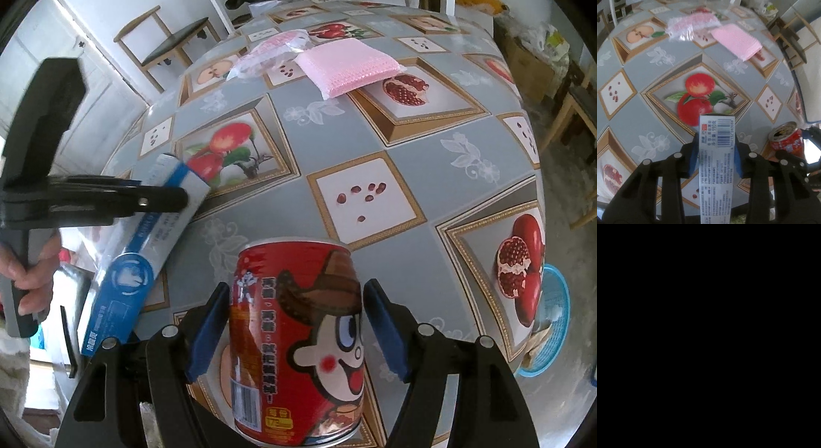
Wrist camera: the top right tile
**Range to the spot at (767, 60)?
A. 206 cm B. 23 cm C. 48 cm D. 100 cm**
B. 23 cm

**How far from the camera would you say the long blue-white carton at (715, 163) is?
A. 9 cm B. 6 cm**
A. 9 cm

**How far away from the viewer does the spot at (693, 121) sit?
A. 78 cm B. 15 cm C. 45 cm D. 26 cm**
B. 15 cm

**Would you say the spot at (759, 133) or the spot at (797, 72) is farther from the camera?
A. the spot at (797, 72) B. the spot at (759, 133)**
A. the spot at (797, 72)

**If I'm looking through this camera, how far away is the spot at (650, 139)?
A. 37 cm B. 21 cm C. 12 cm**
C. 12 cm

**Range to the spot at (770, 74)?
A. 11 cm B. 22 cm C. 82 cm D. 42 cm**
B. 22 cm

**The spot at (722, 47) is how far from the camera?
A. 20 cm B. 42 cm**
A. 20 cm

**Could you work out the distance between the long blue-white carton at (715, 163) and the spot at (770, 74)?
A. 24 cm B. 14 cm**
A. 24 cm

